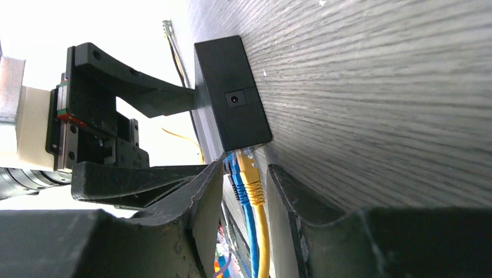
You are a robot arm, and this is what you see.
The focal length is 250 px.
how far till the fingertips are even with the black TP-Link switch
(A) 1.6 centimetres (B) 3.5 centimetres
(A)
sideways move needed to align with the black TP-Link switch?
Left: 0.7 centimetres
